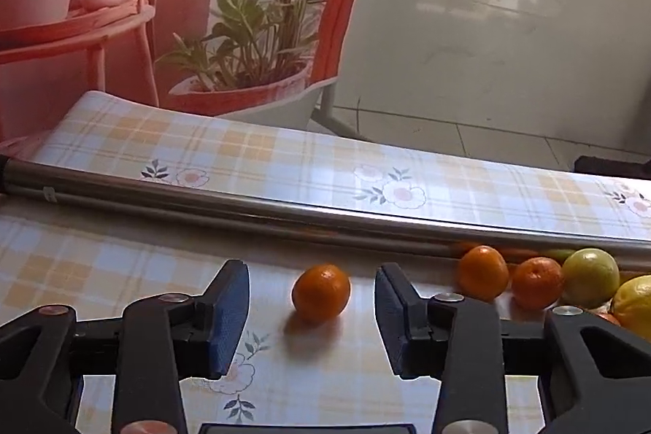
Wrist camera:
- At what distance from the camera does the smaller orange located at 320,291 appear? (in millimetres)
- Around 330 mm
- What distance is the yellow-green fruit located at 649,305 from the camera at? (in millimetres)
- Around 319 mm
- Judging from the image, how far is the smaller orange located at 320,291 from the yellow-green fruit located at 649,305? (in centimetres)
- Around 23 cm
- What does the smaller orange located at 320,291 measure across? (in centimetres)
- Around 4 cm
